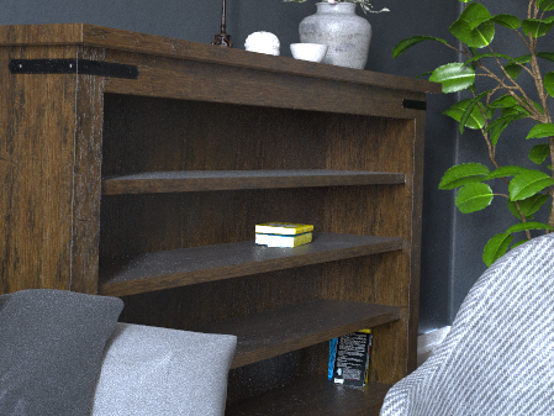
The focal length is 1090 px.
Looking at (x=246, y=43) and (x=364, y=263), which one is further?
(x=364, y=263)

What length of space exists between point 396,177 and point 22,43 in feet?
5.70

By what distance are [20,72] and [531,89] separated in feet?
10.5

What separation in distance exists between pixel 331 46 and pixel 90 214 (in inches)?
54.8

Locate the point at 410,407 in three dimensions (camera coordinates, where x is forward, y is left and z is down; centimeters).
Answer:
(166, -20, 30)

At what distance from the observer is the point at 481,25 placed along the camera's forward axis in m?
3.90

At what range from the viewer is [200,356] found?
6.26 ft

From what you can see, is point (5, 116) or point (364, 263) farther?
point (364, 263)

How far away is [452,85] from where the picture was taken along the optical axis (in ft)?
13.5

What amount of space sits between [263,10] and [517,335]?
6.88ft

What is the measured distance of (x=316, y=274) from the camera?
4025 millimetres

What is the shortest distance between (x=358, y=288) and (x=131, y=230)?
1171mm

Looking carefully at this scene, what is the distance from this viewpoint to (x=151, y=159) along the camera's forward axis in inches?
123

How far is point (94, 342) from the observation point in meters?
1.85

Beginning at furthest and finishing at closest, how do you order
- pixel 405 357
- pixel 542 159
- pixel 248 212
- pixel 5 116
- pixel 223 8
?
1. pixel 542 159
2. pixel 405 357
3. pixel 248 212
4. pixel 223 8
5. pixel 5 116

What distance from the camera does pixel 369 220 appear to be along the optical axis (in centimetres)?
395

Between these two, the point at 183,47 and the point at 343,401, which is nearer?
the point at 183,47

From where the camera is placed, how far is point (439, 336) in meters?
5.20

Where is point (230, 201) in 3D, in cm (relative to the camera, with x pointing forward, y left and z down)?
(350, 15, -2)

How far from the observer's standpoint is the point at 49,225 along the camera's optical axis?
2.33m

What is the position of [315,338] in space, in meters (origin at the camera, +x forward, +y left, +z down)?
(3.31, -0.12, 0.39)

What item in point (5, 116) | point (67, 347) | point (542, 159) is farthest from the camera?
point (542, 159)

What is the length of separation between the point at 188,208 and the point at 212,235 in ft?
0.54
